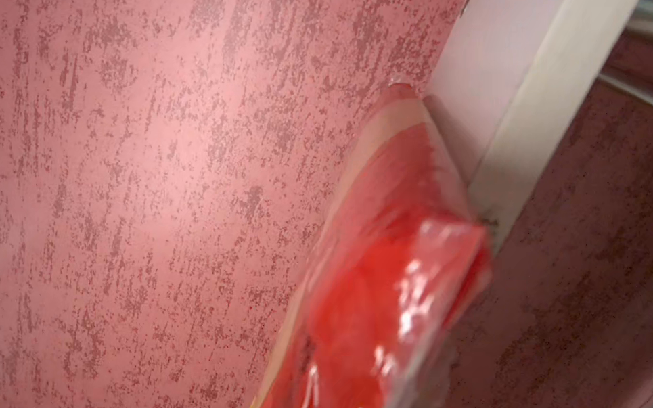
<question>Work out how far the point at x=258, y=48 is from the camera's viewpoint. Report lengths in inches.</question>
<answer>17.4 inches</answer>
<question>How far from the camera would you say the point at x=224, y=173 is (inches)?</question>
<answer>19.4 inches</answer>
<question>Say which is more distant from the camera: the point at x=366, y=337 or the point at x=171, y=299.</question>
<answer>the point at x=171, y=299</answer>
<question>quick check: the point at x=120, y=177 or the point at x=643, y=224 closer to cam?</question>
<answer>the point at x=643, y=224</answer>
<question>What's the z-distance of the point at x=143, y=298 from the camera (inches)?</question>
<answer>22.6 inches</answer>
